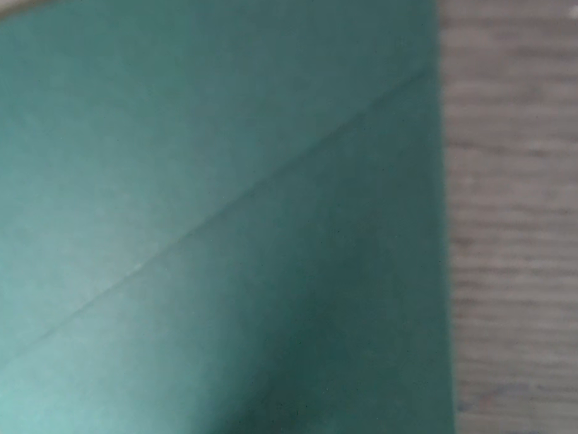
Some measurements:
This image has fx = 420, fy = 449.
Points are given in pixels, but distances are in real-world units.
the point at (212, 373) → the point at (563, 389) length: 0.060 meters.
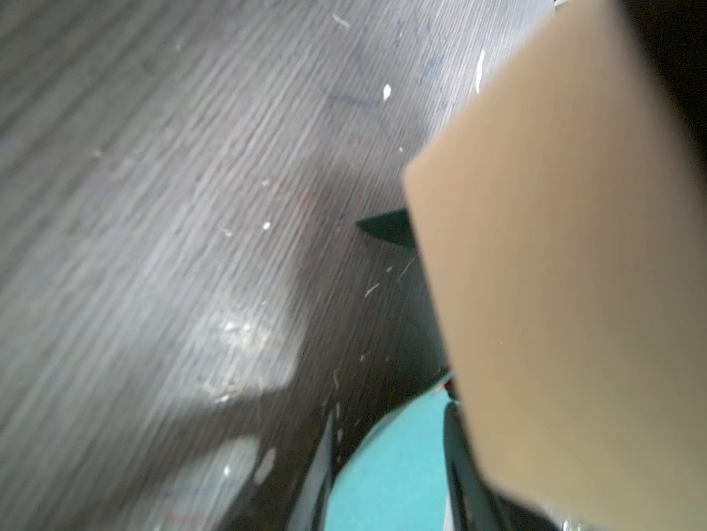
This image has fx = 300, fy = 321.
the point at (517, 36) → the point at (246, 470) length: 0.331 meters.
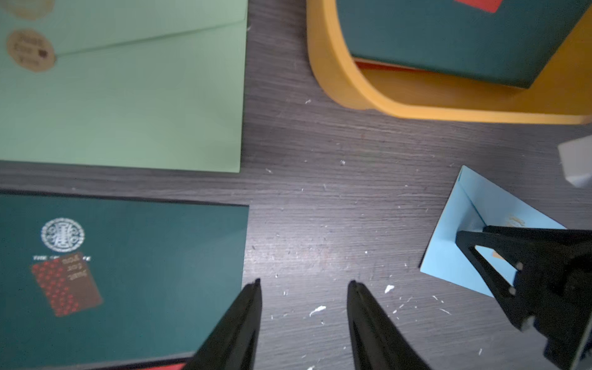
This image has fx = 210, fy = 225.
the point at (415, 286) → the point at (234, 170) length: 0.211 meters.
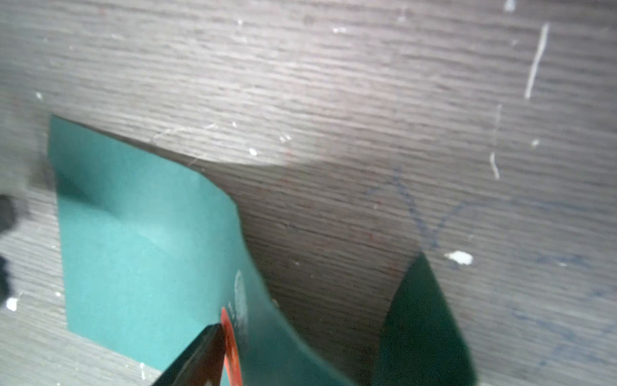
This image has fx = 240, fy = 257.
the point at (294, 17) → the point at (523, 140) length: 0.074 meters.
